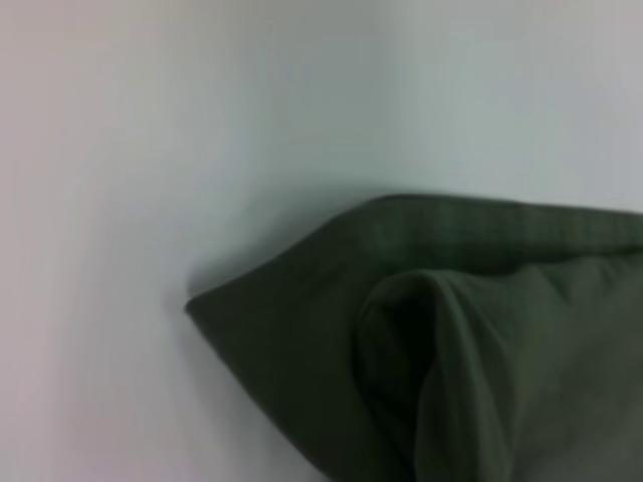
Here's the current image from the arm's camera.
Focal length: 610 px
How far are the spot at pixel column 24, row 347 and the spot at pixel column 259, row 194 from each other?
a: 0.8 inches b: 1.8 inches c: 8.2 inches d: 3.8 inches

d

what depth is the spot at pixel column 67, row 337 at
a: 25.9 inches b: 7.4 inches c: 13.9 inches

b

From the camera, how far is the spot at pixel column 641, row 201?
a: 15.7 inches b: 36.8 inches c: 56.2 inches d: 24.0 inches

a

How much more distant from the viewpoint is the spot at pixel column 287, row 336 than the spot at pixel column 70, row 372?
a: 2.6 inches b: 1.0 inches c: 4.2 inches d: 1.6 inches

d

Quick one: depth of the spot at pixel column 259, row 194?
a: 56.5 inches b: 9.3 inches c: 30.9 inches d: 16.9 inches

b

